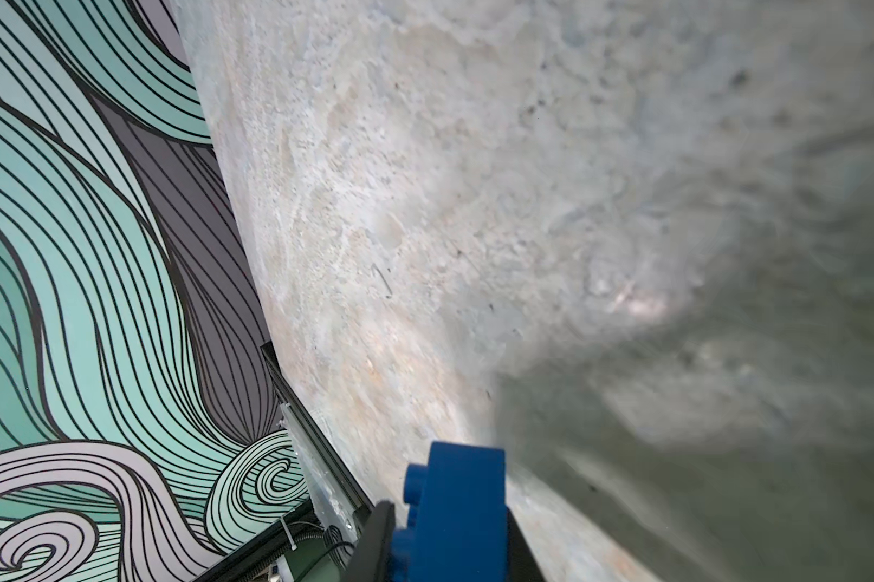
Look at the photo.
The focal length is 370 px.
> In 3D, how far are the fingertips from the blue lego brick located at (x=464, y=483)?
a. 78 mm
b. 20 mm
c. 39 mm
b
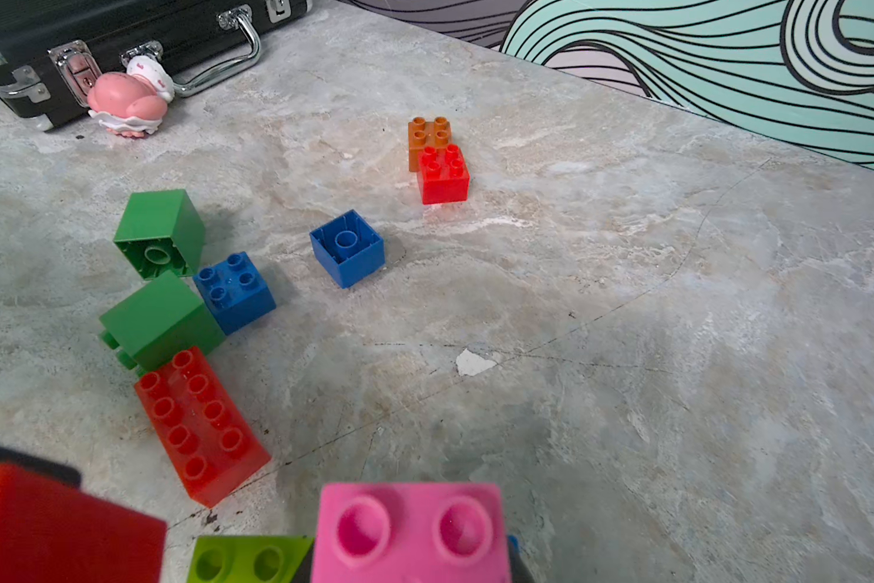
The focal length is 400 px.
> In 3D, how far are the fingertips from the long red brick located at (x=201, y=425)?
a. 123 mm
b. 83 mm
a
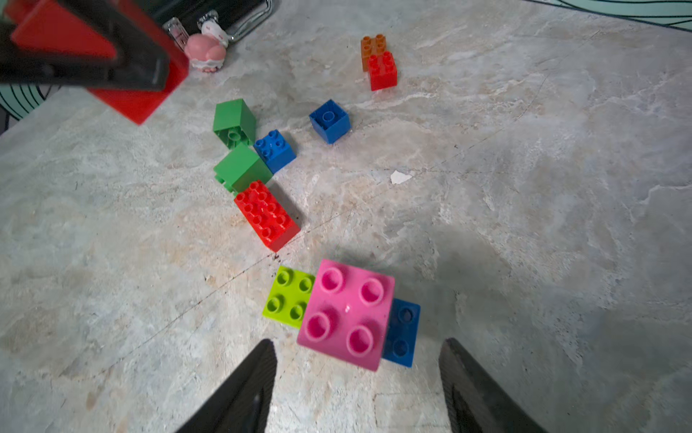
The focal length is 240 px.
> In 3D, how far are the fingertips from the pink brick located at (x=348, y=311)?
16 mm
